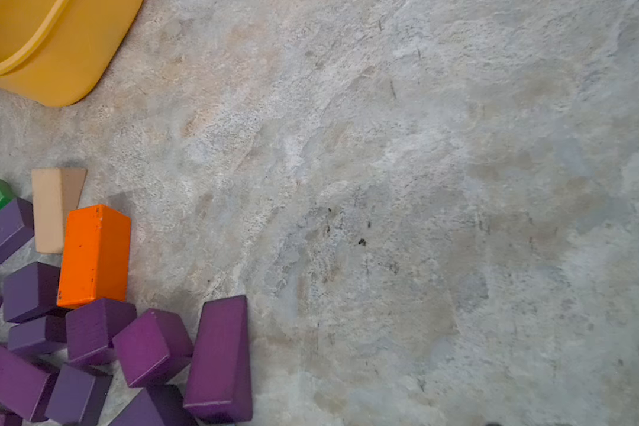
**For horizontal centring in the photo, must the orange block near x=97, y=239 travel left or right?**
right

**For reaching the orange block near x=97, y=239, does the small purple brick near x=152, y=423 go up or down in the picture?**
up

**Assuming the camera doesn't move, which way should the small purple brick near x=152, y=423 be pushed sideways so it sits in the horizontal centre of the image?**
right

